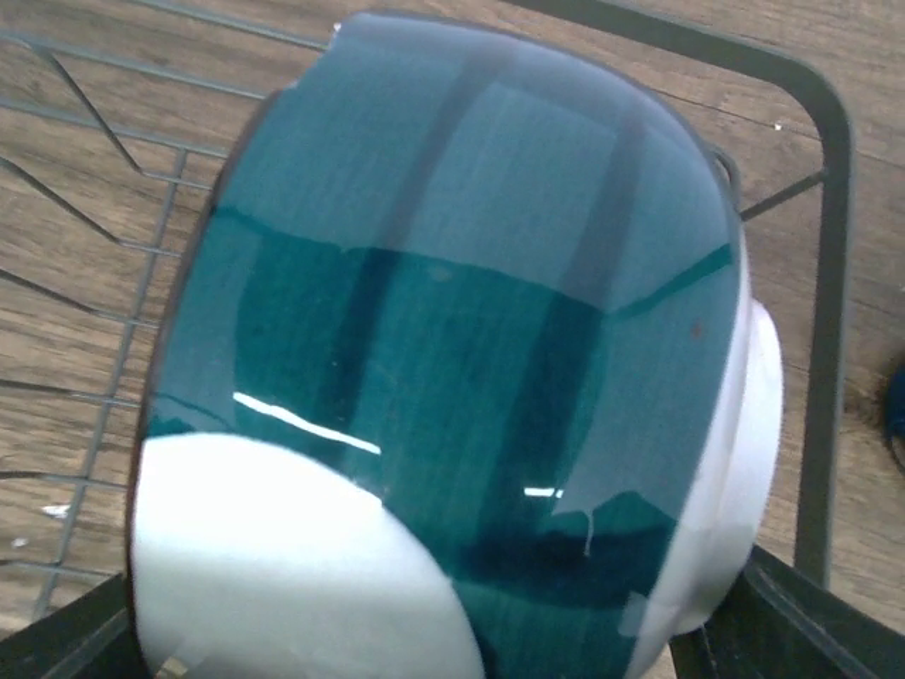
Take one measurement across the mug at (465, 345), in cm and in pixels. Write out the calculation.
Physical size ≈ 7.0 cm
Opposite edges: (156, 345), (778, 345)
Size in the image = 778 - 156 = 622 px
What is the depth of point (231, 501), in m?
0.051
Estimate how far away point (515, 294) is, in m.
0.054
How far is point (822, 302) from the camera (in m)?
0.145
